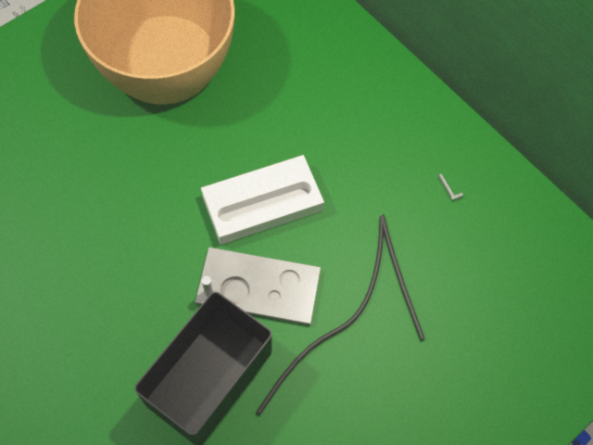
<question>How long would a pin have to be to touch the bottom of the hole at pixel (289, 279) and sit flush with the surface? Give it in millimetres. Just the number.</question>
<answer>5</answer>
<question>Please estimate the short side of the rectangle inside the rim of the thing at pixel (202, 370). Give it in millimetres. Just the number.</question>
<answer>85</answer>
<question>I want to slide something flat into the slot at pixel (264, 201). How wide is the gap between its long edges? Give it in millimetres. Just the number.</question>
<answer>22</answer>
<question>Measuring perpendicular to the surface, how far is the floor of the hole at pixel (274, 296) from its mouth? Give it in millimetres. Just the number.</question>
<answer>4</answer>
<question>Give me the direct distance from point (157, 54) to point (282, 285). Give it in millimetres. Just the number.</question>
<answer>400</answer>
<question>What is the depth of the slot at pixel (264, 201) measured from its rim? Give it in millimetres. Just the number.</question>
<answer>22</answer>
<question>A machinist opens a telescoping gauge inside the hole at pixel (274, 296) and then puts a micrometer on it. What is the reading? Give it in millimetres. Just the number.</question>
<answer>16</answer>
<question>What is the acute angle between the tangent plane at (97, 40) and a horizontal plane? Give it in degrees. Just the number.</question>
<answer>71</answer>
